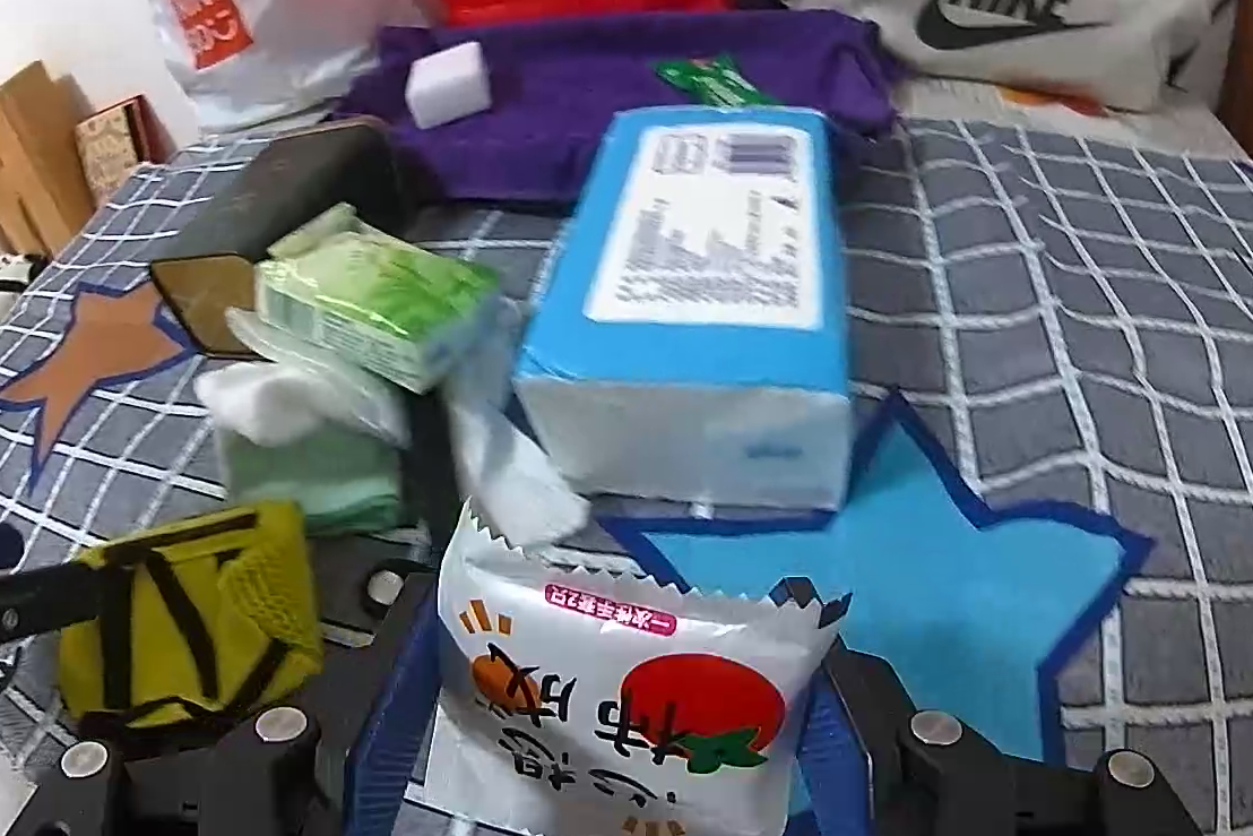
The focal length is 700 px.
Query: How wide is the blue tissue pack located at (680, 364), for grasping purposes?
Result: 86 mm
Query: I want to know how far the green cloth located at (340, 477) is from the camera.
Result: 218 mm
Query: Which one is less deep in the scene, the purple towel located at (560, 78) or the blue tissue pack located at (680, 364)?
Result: The blue tissue pack
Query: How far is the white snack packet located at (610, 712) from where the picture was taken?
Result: 92 mm
